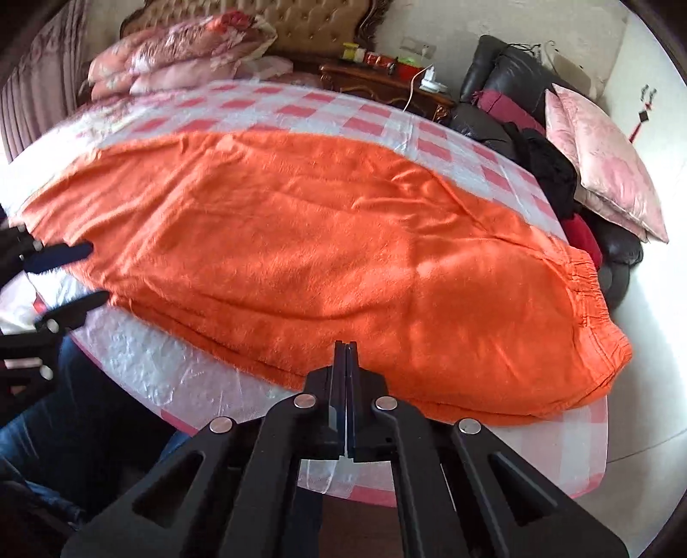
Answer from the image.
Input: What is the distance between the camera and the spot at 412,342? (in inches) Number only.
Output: 5.6
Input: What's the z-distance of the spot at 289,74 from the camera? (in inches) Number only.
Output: 39.2
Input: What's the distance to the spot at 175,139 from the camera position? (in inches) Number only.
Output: 9.0
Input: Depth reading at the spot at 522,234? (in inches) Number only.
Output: 8.7
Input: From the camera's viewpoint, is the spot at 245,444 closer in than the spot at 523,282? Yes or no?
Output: yes
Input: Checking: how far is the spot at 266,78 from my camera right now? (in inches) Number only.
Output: 34.8
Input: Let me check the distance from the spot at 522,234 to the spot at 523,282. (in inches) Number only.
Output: 3.0
